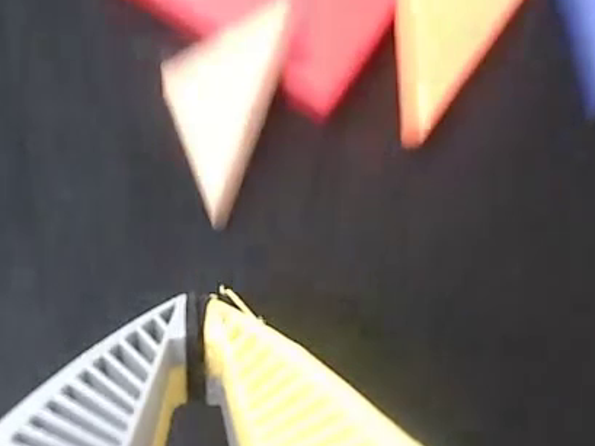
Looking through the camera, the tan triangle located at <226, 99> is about 15.8 centimeters away.
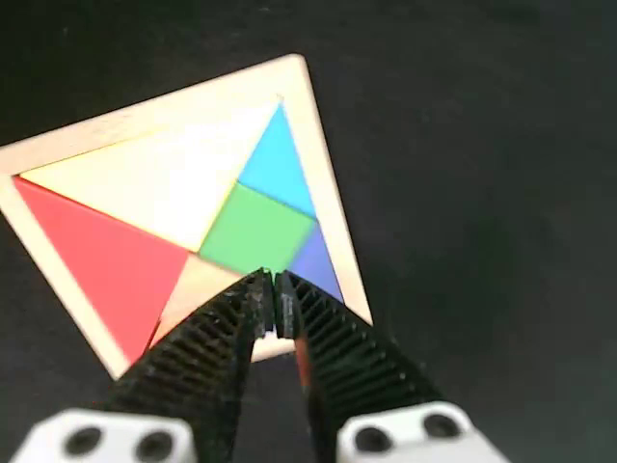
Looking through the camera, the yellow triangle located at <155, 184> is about 17.2 centimeters away.
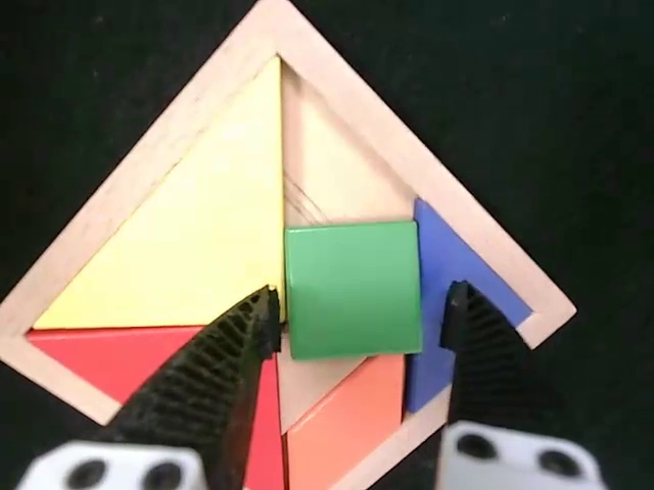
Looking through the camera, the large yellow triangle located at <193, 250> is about 12.3 centimeters away.
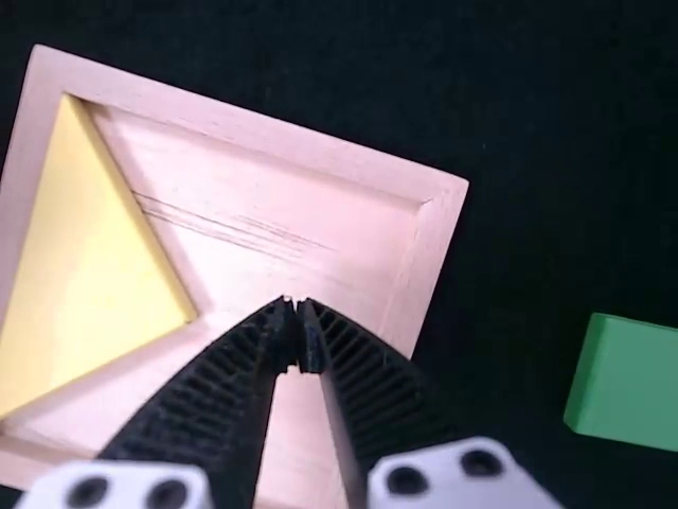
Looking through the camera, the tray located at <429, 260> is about 13.8 centimeters away.
